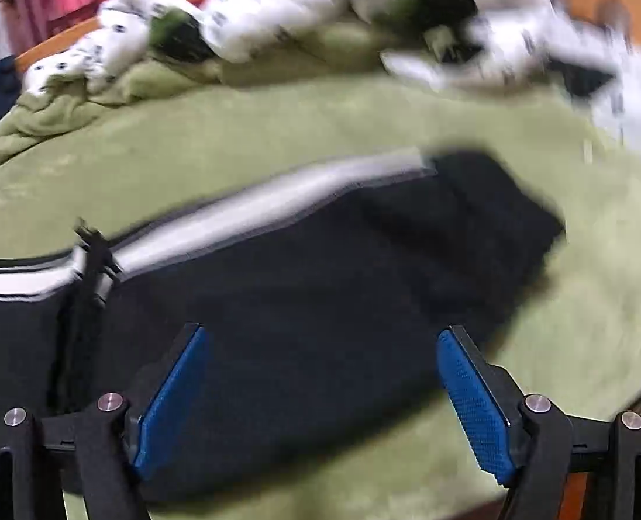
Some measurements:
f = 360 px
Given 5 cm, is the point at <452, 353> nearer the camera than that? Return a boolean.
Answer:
False
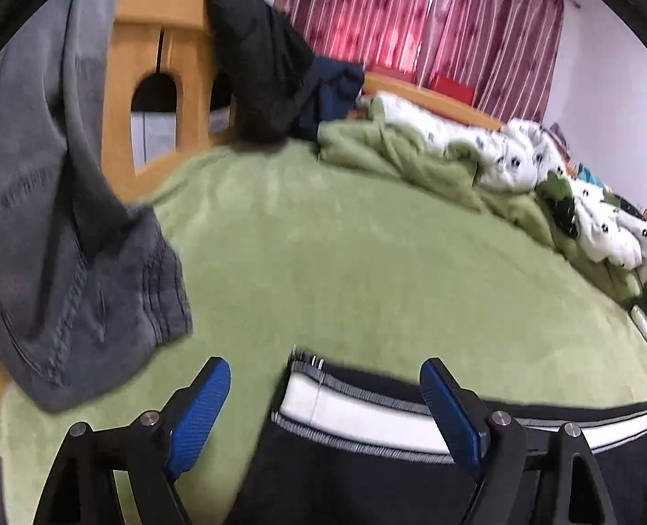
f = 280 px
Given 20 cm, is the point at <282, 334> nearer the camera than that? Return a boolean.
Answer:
False
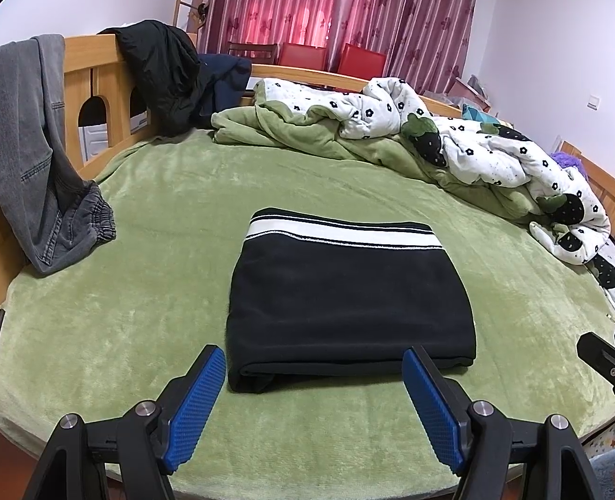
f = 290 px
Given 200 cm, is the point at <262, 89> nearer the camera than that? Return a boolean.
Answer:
True
